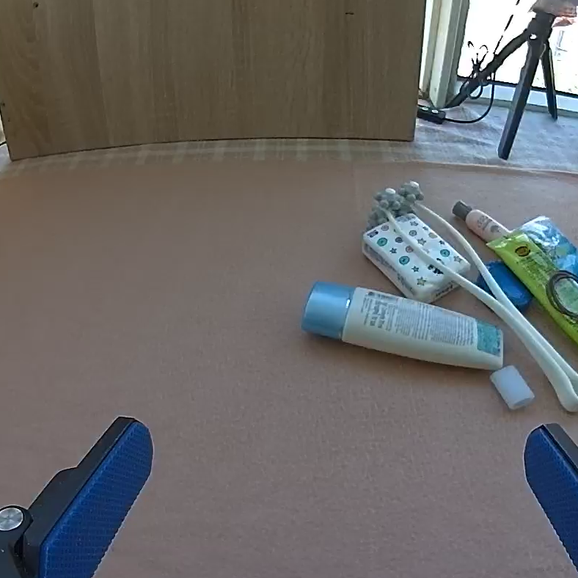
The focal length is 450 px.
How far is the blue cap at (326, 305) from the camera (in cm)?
31.4
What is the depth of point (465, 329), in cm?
30.6
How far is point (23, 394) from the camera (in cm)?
27.6
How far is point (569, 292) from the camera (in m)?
0.34
